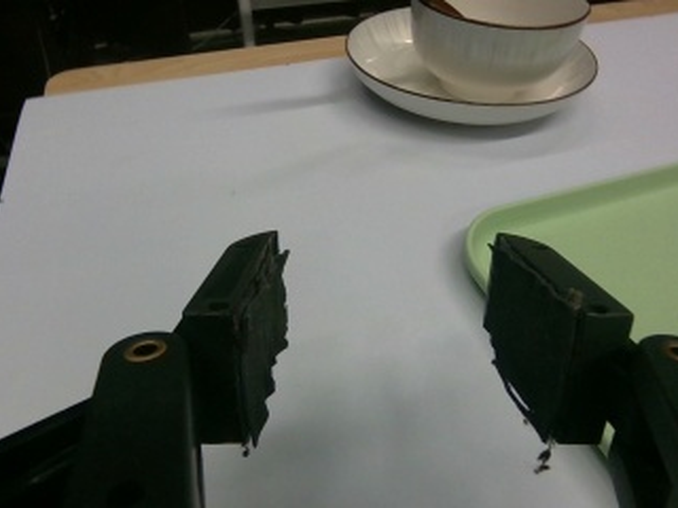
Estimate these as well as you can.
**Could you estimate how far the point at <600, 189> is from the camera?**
0.251 meters.

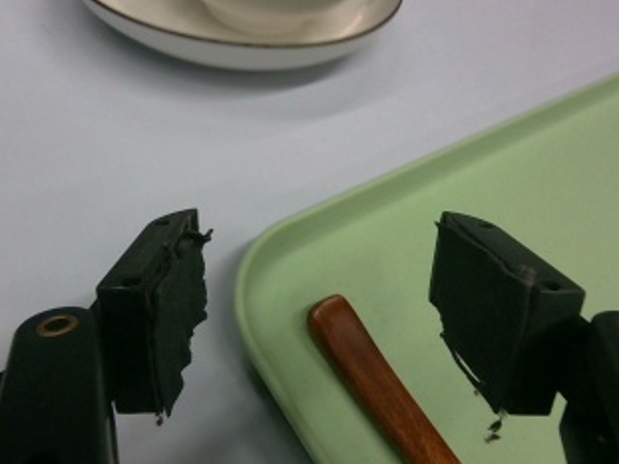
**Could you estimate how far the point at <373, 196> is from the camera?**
0.171 meters.

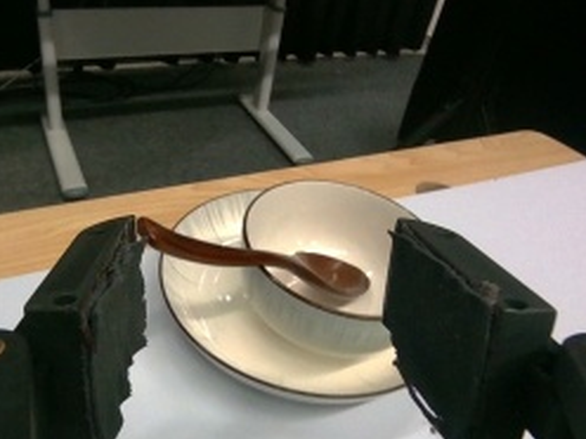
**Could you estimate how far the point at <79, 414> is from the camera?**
0.072 meters.

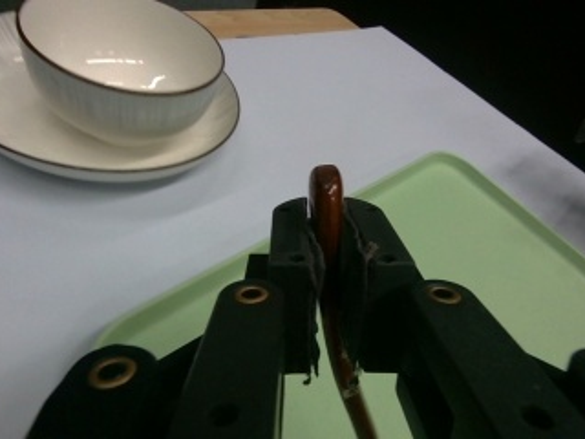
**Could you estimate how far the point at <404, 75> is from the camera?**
0.524 meters.

